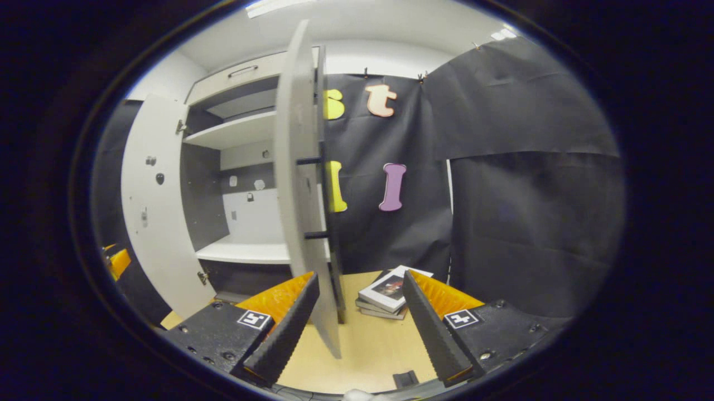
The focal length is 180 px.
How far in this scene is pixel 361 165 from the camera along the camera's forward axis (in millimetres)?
889

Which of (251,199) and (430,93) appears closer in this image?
(251,199)

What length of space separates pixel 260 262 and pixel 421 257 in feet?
2.971

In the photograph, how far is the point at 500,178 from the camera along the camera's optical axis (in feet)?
1.758

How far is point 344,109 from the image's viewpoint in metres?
0.833

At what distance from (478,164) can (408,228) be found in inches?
21.78

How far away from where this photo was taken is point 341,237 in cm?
93.0

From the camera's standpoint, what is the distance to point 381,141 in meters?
0.883

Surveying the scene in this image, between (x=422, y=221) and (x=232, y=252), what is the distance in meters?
0.932

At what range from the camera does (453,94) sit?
0.619 m

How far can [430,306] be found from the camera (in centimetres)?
8.4

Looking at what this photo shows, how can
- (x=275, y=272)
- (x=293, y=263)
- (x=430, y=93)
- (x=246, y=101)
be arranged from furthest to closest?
1. (x=430, y=93)
2. (x=275, y=272)
3. (x=246, y=101)
4. (x=293, y=263)

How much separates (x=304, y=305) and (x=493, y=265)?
2.814 feet

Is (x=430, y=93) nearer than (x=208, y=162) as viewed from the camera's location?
No

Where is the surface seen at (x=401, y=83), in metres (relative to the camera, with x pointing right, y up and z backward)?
(0.267, 0.838, -0.820)

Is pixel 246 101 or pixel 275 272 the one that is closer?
pixel 246 101

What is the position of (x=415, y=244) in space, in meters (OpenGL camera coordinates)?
(0.335, -0.264, -0.984)

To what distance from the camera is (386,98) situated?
2.739 feet

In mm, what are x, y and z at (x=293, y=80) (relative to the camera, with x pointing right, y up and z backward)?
(-69, 151, -136)

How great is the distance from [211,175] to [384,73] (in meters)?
1.127

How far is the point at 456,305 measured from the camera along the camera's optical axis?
0.081m

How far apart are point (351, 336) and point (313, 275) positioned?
0.485 m

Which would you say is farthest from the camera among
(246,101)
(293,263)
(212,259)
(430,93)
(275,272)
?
(430,93)
